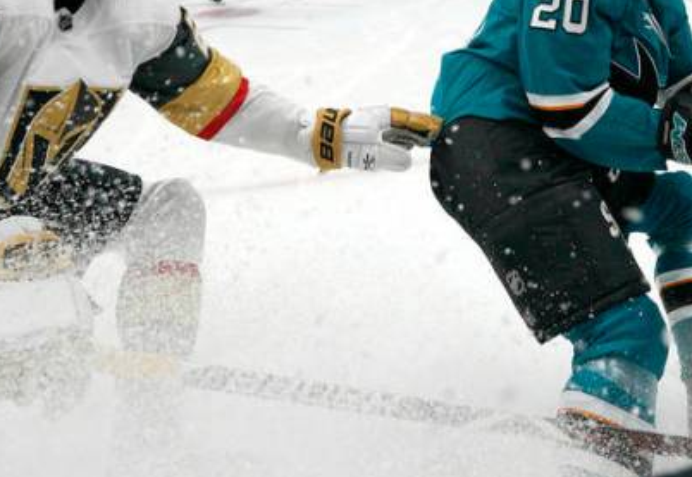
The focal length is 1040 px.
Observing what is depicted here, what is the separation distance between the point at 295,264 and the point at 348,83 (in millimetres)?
2437

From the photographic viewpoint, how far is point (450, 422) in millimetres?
1853

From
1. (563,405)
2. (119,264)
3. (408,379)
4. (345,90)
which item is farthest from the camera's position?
(345,90)

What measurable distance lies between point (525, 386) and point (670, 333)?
0.32 metres

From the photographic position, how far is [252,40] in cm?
628

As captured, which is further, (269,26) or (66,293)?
(269,26)

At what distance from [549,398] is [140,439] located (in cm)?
82

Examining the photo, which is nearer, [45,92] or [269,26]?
[45,92]

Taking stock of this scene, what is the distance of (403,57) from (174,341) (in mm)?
4001

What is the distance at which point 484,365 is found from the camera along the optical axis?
2.23m

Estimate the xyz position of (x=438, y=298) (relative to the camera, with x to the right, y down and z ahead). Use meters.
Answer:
(0.22, 0.14, 2.58)

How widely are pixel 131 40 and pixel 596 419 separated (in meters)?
1.01

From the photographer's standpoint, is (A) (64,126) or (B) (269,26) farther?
(B) (269,26)

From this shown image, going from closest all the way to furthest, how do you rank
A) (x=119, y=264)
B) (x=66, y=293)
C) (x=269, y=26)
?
(x=66, y=293) → (x=119, y=264) → (x=269, y=26)

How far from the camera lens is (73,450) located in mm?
1706

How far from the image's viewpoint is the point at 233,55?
5.71 meters

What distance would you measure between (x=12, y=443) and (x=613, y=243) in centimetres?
105

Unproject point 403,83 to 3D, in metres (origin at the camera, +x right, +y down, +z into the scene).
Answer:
(0.28, -0.76, 5.07)

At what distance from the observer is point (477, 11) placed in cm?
738

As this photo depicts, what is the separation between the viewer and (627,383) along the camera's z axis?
1.67 m

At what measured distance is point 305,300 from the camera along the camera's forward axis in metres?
2.53

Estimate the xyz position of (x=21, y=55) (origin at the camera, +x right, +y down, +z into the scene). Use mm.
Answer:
(-538, -301, 1661)

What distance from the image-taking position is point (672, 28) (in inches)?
88.3
